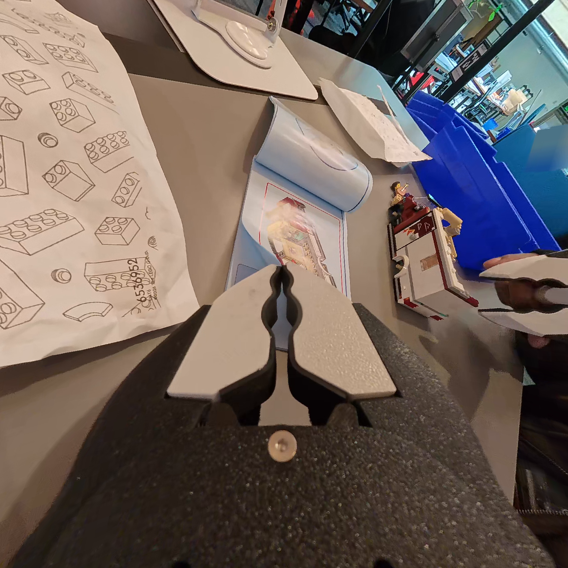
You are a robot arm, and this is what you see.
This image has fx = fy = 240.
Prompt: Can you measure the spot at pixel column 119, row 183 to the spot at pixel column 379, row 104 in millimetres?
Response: Approximately 671 mm.

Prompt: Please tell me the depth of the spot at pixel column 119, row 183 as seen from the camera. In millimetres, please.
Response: Approximately 135 mm.

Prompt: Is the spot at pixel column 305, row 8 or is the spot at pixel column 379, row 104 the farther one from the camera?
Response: The spot at pixel column 305, row 8.

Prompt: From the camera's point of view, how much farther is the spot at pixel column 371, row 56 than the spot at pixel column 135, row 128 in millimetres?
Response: Approximately 1518 mm.

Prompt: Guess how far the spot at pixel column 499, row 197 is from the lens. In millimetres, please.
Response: Approximately 388 mm.

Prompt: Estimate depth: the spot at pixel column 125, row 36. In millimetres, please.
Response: Approximately 232 mm.

